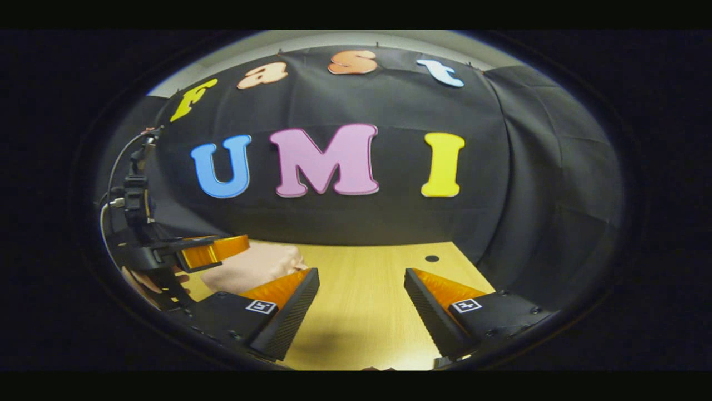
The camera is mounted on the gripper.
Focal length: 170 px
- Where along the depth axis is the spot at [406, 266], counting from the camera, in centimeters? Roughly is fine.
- I'd estimate 57 centimeters.
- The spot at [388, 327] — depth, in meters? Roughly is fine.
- 0.31 meters.
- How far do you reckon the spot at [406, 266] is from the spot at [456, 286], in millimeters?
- My estimate is 515 millimeters.
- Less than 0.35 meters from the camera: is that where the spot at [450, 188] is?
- No.
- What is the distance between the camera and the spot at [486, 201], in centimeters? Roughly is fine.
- Estimated at 57 centimeters.
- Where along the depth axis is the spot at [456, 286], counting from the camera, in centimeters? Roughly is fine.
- 9 centimeters from the camera.
